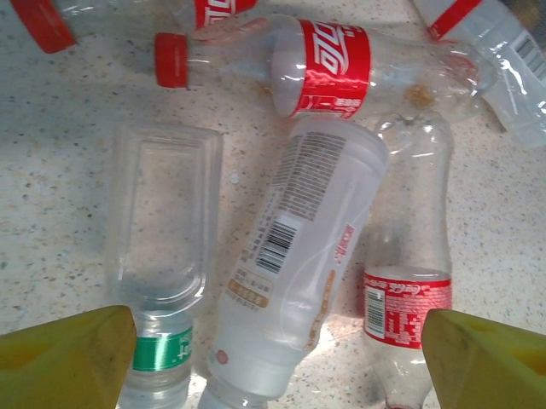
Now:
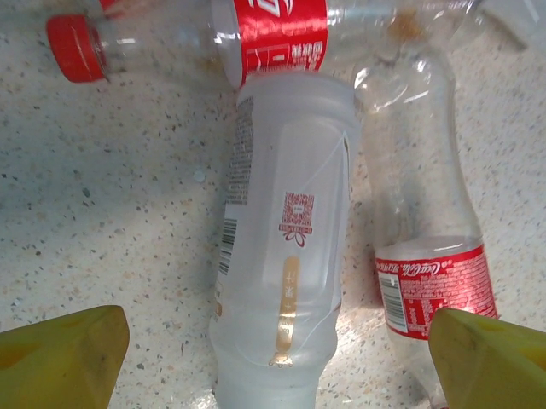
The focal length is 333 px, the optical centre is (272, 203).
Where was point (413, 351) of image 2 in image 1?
[383, 356]
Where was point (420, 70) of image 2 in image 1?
[427, 131]
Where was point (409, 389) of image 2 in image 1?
[367, 391]
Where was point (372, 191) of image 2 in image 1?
[372, 219]
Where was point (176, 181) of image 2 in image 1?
[215, 179]
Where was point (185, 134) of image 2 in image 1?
[230, 141]
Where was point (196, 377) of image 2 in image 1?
[197, 348]
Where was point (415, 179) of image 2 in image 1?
[403, 217]
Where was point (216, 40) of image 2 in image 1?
[282, 80]
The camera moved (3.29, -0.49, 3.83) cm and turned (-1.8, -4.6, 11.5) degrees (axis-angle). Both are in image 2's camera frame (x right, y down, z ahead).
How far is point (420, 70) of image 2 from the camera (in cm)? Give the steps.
Same point in image 1: (427, 131)
Lens distortion: small
Without the rotation = (427, 131) rotated by (1.8, 4.6, -11.5) degrees = (442, 83)
Disparity in x = 442 - 420 = 22 px
Pixels from centre = 442 - 272 = 170 px
Depth = (focal length × move right - pixels from centre × move ahead) / disparity = (333 × 3.29 - 170 × 3.83) / 22 = (1095.57 - 651.1) / 22 = 444.47 / 22 = 20.2 cm
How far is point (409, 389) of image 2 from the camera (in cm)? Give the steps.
Same point in image 1: (367, 391)
Lens distortion: small
Without the rotation = (367, 391) rotated by (1.8, 4.6, -11.5) degrees = (430, 357)
Disparity in y = 357 - 389 = -32 px
Pixels from centre = 357 - 203 = 154 px
Depth = (focal length × move down - pixels from centre × move ahead) / disparity = (333 × (-0.49) - 154 × 3.83) / (-32) = (-163.17 - 589.82) / (-32) = -752.99 / (-32) = 23.5 cm
